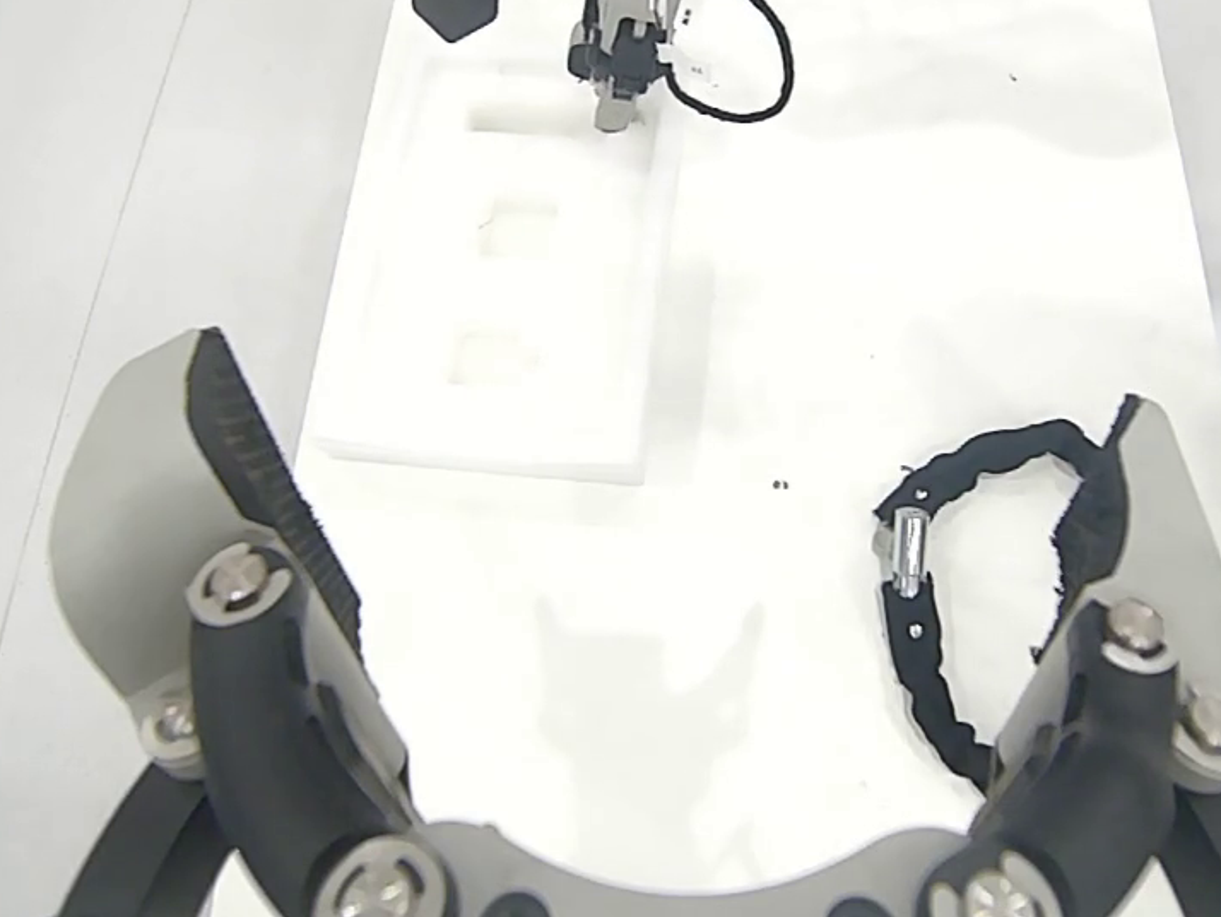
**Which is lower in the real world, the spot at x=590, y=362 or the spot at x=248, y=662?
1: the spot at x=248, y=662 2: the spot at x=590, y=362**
2: the spot at x=590, y=362

